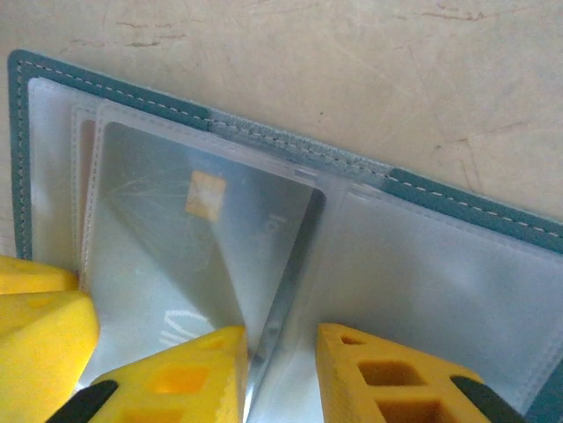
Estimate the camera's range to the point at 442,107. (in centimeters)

7

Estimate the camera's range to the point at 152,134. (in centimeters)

9

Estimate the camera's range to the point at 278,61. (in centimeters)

8

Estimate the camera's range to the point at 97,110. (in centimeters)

9

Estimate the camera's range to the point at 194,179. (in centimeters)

9

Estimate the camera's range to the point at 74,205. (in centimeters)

10

